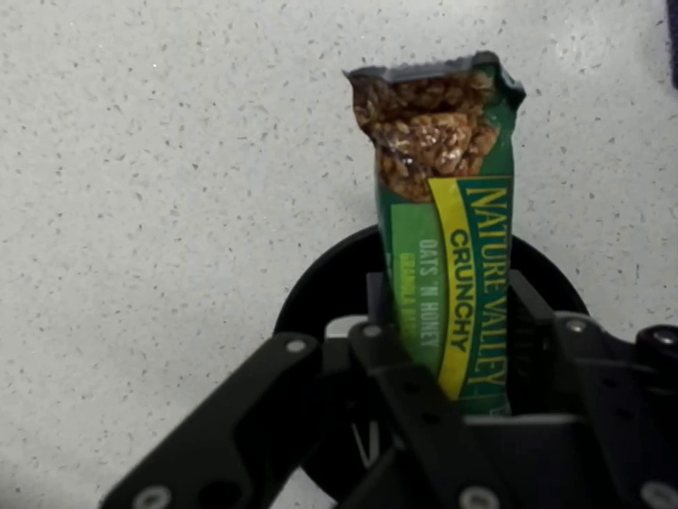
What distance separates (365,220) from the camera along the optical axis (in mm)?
246

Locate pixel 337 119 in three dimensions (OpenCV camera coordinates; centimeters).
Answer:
(-0.1, -6.3, 24.1)

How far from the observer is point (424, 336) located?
0.156m

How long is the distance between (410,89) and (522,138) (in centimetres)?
11.0

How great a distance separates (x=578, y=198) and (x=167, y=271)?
0.200m

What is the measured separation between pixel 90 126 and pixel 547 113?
21.5cm

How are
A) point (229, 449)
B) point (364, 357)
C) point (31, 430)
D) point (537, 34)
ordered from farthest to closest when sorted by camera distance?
point (31, 430) > point (537, 34) > point (364, 357) > point (229, 449)

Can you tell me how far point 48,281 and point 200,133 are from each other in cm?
11.0

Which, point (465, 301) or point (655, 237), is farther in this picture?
point (655, 237)

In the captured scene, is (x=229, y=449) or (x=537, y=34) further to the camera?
(x=537, y=34)

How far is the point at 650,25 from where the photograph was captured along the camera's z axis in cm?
22.2

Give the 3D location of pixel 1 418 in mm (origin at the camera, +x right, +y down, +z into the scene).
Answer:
(-180, 88, 281)

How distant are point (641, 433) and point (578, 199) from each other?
174 mm

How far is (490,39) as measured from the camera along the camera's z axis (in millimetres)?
229

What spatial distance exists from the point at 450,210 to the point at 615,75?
13.6 cm

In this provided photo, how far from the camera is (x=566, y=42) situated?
0.742 ft

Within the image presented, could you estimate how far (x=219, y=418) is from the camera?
97 millimetres

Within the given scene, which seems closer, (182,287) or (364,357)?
(364,357)

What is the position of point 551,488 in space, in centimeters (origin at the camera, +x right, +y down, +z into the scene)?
(3.3, 3.7, 8.1)

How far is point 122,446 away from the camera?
0.276 m

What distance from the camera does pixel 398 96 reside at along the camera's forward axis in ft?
0.480

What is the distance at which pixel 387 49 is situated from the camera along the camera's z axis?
23.4 cm

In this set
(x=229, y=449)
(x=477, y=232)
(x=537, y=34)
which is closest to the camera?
(x=229, y=449)
